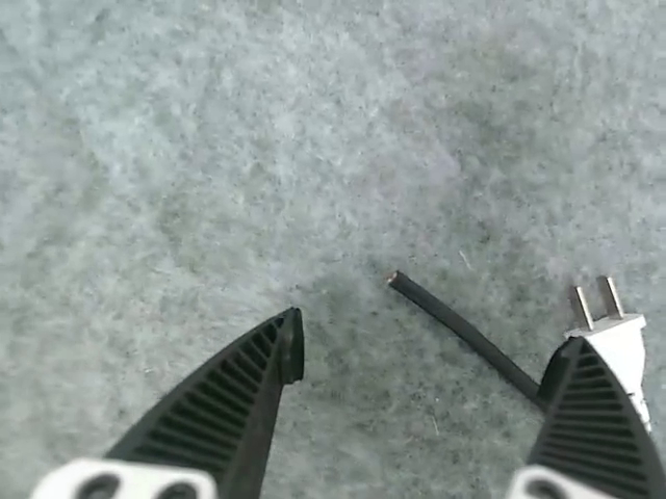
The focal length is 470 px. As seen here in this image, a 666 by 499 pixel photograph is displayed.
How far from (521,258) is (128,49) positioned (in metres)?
0.145

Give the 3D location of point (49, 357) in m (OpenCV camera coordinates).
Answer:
(-0.083, 0.030, 0.132)

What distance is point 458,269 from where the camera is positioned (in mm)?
158

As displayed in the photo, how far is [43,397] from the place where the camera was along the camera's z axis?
0.430 ft

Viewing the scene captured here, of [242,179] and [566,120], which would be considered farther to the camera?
[566,120]

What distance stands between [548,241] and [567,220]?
11mm

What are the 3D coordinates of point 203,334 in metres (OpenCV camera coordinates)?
(-0.042, 0.025, 0.141)

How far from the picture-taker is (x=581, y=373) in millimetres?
104

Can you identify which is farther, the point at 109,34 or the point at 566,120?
the point at 566,120

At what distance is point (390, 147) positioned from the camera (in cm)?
15.8

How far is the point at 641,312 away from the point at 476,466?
0.270 ft

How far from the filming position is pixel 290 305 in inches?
5.76

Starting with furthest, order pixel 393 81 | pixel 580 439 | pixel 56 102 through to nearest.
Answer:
pixel 393 81
pixel 56 102
pixel 580 439

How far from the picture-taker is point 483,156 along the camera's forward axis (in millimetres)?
164

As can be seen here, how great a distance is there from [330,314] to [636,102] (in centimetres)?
14.3

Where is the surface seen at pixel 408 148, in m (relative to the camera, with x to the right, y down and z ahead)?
(0.022, -0.035, 0.160)

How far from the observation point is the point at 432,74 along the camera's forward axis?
0.164 meters

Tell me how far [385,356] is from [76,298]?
94 millimetres

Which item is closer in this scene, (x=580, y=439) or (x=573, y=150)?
(x=580, y=439)

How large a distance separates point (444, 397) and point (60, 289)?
12.1 cm

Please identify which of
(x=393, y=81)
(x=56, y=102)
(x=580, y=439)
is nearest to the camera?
(x=580, y=439)

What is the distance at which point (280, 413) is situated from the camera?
142 millimetres

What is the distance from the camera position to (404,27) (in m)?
0.165
